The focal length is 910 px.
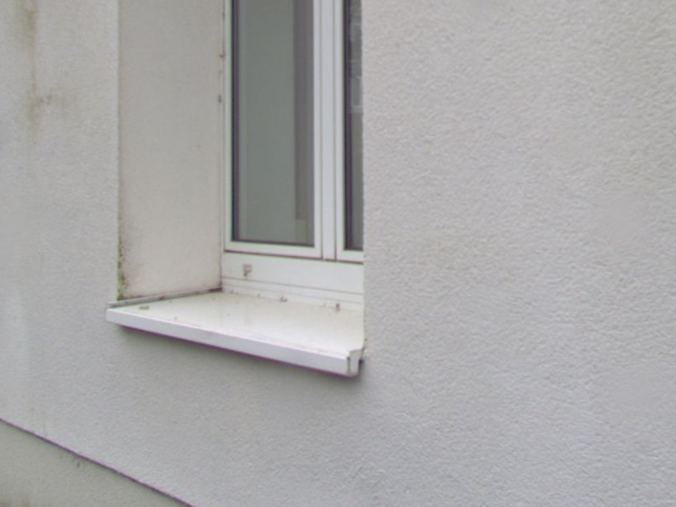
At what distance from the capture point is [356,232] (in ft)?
11.5

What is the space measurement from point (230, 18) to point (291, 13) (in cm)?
43

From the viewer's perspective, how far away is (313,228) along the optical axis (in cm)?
359

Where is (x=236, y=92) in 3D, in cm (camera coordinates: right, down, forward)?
(-35, -55, 312)

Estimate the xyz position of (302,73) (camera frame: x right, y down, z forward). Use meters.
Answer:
(-0.13, -0.68, 3.48)

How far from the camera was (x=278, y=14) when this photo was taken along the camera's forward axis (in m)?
3.25

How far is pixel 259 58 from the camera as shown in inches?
125

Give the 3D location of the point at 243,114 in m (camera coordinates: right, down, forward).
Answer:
(-0.33, -0.48, 3.19)

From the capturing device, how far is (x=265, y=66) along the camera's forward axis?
10.4 feet

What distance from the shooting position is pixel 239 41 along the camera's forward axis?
312 centimetres

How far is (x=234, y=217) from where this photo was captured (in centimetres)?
318

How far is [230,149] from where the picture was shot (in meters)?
3.17

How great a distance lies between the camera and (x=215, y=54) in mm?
3119
